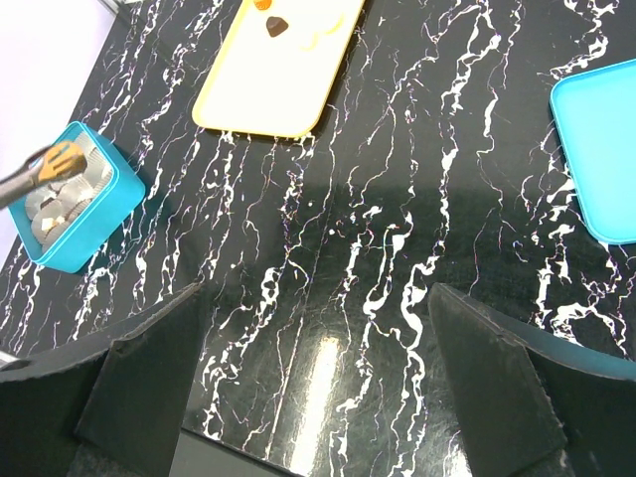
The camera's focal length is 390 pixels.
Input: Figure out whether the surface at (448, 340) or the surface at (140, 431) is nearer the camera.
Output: The surface at (140, 431), it seems.
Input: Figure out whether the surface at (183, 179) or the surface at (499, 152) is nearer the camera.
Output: The surface at (499, 152), it seems.
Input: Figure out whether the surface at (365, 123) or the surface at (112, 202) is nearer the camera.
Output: The surface at (365, 123), it seems.
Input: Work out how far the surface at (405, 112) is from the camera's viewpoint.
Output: That's 47.4cm.
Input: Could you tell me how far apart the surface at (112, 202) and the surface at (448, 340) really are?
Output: Roughly 56.5cm.
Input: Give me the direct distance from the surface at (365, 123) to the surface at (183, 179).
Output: Close to 28.0cm.
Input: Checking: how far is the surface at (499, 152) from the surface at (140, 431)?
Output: The distance is about 42.3cm.
